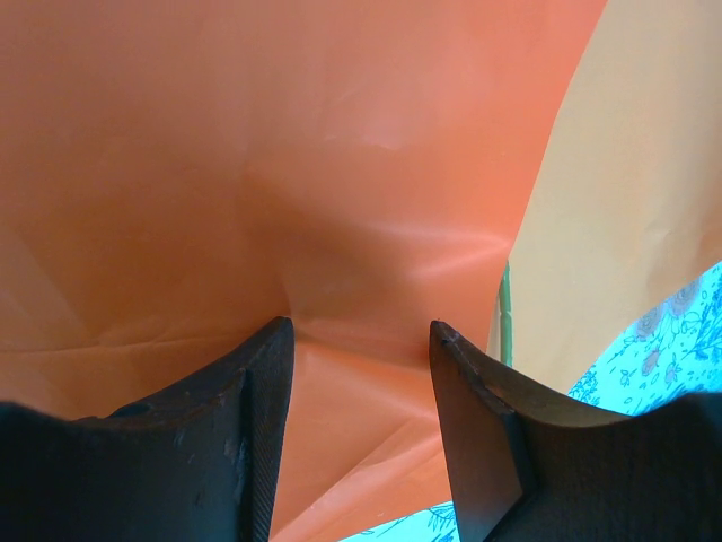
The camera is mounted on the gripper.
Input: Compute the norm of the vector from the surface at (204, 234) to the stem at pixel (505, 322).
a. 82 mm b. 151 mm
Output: b
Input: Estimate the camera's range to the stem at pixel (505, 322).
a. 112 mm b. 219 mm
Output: b
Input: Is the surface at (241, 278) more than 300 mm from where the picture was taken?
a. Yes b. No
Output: b
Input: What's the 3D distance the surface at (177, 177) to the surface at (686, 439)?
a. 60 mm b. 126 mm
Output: b
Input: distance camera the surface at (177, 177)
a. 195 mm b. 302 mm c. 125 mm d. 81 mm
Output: c
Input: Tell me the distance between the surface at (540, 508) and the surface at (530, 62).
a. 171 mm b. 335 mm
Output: a
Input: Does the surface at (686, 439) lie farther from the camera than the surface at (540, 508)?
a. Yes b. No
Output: b
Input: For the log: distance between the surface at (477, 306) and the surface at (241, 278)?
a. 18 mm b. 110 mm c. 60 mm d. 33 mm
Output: b
